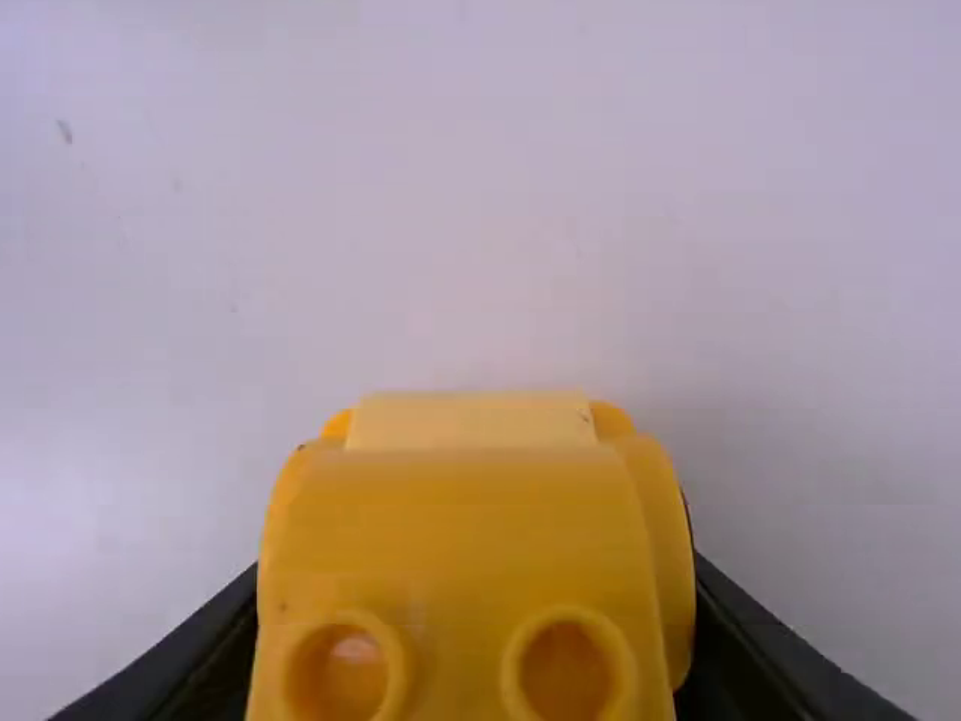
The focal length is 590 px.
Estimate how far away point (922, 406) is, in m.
0.100
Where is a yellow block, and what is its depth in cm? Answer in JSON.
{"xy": [466, 526], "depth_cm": 6.2}
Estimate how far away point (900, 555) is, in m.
0.096
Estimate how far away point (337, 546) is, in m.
0.061
